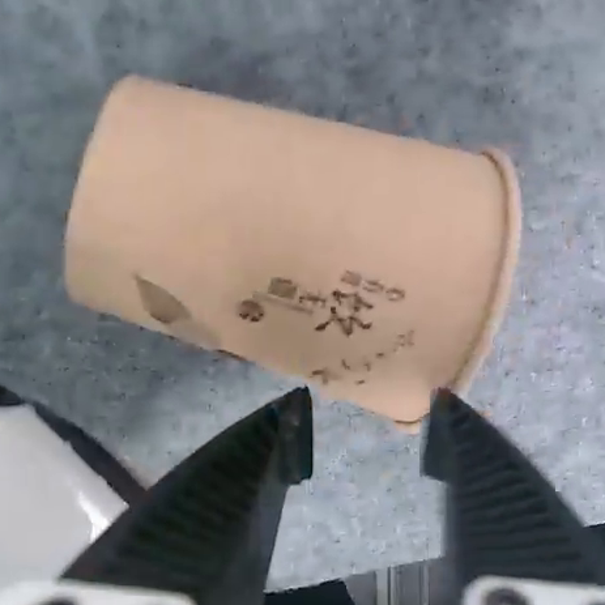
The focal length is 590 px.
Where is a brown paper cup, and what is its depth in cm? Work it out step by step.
Pixel: (333, 254)
Edge pixels: (70, 209), (506, 298)
Size in the image = sqrt((506 - 70)**2 + (298 - 209)**2) = 445 px
Real size ~ 9.1 cm
Depth = focal length * real size / size in the image = 590 * 9.1 / 445 = 12.1 cm
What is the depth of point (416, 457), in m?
0.216
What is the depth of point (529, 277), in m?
0.205
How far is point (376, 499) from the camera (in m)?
0.217
